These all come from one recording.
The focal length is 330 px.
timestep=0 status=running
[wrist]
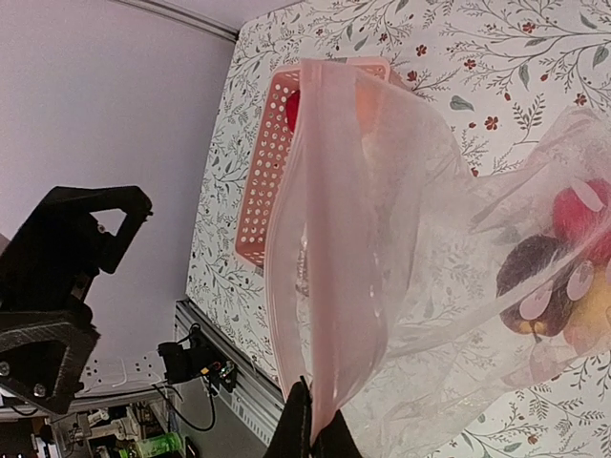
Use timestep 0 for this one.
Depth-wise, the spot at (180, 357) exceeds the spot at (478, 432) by 31.5 centimetres.
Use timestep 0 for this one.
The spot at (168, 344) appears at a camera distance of 60.9 centimetres.
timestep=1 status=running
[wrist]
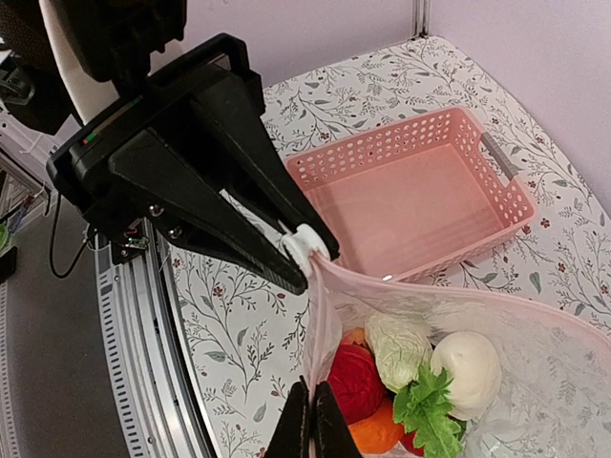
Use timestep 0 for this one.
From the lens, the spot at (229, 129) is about 68.2 centimetres away.
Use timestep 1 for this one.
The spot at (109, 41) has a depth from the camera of 6.6 centimetres.
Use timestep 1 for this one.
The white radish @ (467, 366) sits 17.7 centimetres from the camera.
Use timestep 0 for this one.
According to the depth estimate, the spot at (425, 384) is 29.2 centimetres from the camera.
